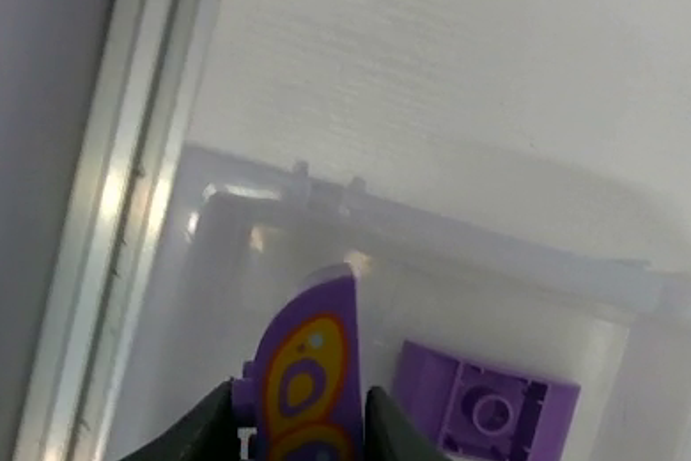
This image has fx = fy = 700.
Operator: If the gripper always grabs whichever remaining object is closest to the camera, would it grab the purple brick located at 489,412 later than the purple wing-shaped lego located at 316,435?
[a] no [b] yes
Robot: b
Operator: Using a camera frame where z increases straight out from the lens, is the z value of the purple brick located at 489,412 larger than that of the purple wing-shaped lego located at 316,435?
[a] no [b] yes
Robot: b
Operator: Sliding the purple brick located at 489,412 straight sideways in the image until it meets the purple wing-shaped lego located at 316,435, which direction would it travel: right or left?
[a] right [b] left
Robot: b
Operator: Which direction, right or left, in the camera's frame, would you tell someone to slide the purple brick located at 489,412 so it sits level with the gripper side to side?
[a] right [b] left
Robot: b
